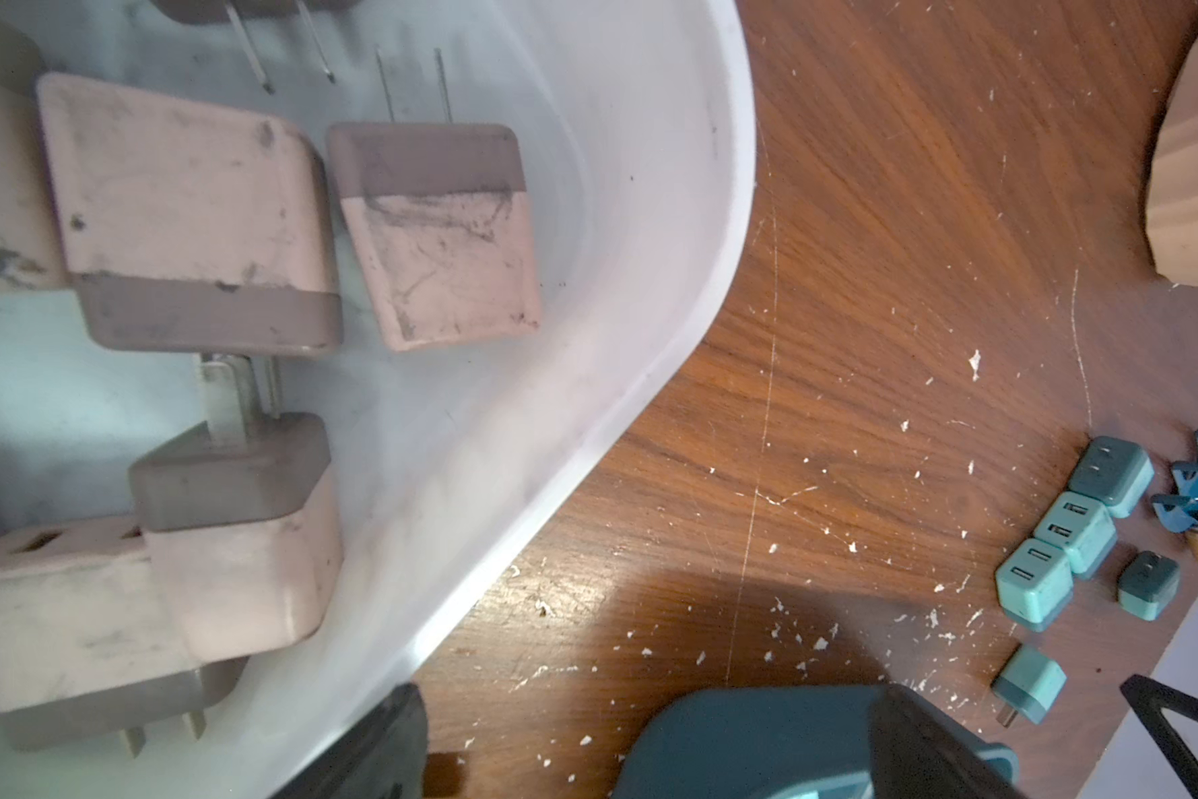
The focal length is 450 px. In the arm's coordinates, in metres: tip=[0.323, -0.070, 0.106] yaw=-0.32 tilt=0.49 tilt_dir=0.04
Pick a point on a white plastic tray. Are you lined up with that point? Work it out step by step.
White plastic tray: at (473, 433)
Going straight down, the gripper lands at: (540, 508)
Gap right in the picture ≈ -0.020 m
Gap up in the picture ≈ 0.033 m
Picture right, in the arm's axes = (cos(yaw), sin(yaw)) = (cos(-0.32), sin(-0.32)) = (0.949, -0.315)
Picture up, in the arm's axes = (-sin(yaw), cos(yaw)) = (0.315, 0.949)
Move = gap right · picture right + gap up · picture up = -0.020 · (0.949, -0.315) + 0.033 · (0.315, 0.949) = (-0.009, 0.038) m
Target = tip + move = (0.323, -0.070) + (-0.009, 0.038) = (0.314, -0.032) m
Distance to move = √((-0.009)² + 0.038²) = 0.039 m
Lined up (within 0.02 m)? 0.039 ≥ 0.02, so no
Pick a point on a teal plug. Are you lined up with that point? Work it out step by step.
Teal plug: at (1034, 577)
Going straight down, the gripper lands at: (540, 508)
Gap right in the picture ≈ 0.314 m
Gap up in the picture ≈ -0.104 m
Picture right, in the arm's axes = (cos(yaw), sin(yaw)) = (cos(-0.32), sin(-0.32)) = (0.949, -0.315)
Picture up, in the arm's axes = (-sin(yaw), cos(yaw)) = (0.315, 0.949)
Move = gap right · picture right + gap up · picture up = 0.314 · (0.949, -0.315) + (-0.104) · (0.315, 0.949) = (0.265, -0.198) m
Target = tip + move = (0.323, -0.070) + (0.265, -0.198) = (0.588, -0.268) m
Distance to move = √(0.265² + (-0.198)²) = 0.331 m
Lined up (within 0.02 m)? 0.331 ≥ 0.02, so no
